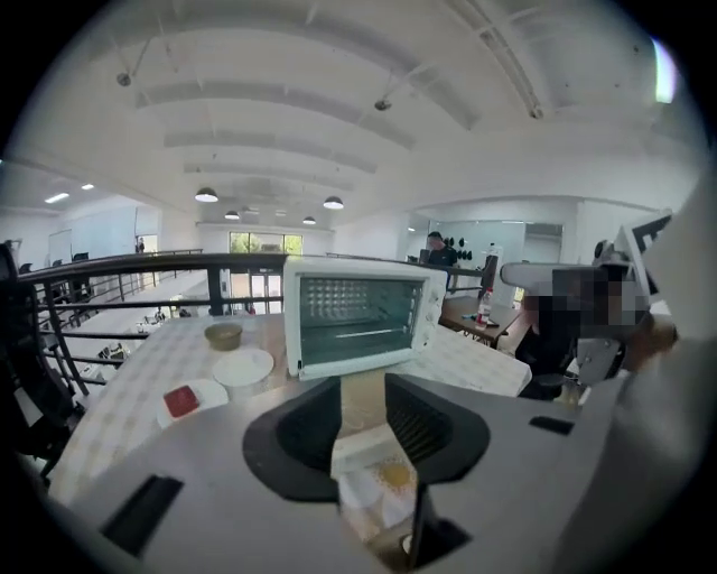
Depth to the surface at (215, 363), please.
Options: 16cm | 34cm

34cm

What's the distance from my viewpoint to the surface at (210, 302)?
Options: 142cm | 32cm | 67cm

67cm

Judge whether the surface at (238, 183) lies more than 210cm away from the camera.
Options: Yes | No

Yes

